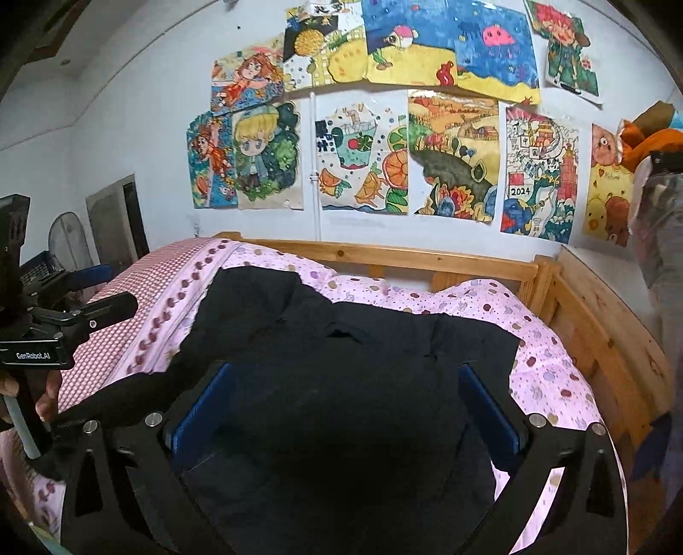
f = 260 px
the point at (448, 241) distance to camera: 721 millimeters
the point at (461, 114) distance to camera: 526 millimeters
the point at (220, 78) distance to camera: 621 millimeters
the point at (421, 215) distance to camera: 710 millimeters
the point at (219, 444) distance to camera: 247 millimeters
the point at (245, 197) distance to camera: 836 millimeters
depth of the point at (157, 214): 1019 millimeters
